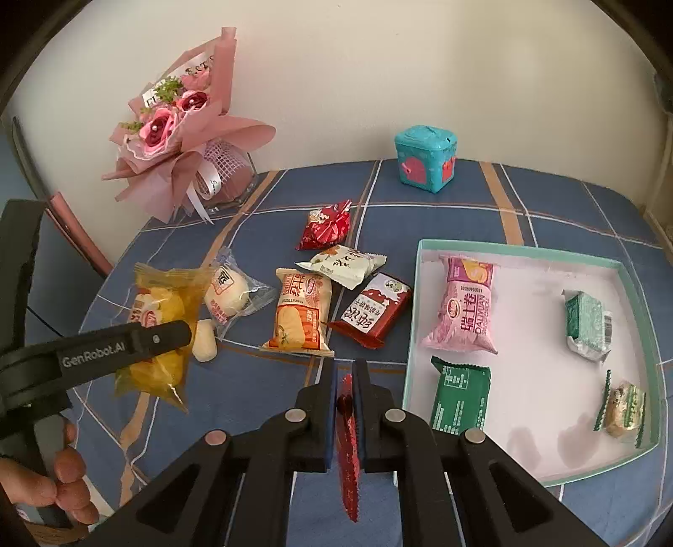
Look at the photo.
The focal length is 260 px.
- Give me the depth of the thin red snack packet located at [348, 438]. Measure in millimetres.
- About 97 millimetres.
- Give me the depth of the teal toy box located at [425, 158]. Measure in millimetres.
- About 312 millimetres.
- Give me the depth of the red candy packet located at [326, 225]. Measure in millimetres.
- About 293 millimetres.
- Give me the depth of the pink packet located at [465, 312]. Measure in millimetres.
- About 194 millimetres.
